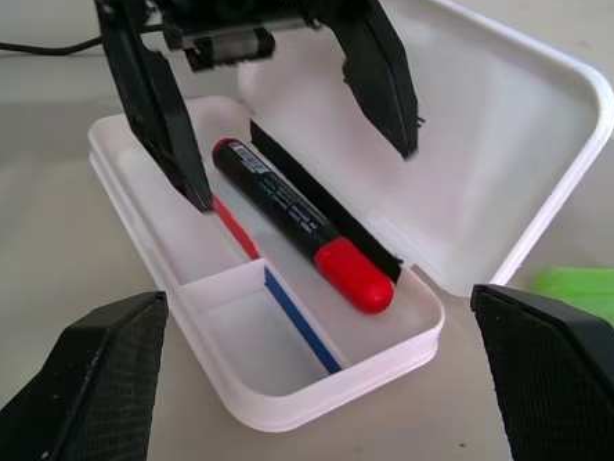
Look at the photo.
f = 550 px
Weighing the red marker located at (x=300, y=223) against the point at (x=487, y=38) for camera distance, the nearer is the point at (x=487, y=38).
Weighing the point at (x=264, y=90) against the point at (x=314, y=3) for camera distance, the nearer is the point at (x=314, y=3).
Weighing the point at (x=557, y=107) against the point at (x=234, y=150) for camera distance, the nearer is the point at (x=557, y=107).
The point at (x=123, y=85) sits 0.19 meters from the camera.
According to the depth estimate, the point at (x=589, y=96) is 0.18 meters from the camera.
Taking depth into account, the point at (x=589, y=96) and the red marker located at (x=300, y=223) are 0.12 meters apart.
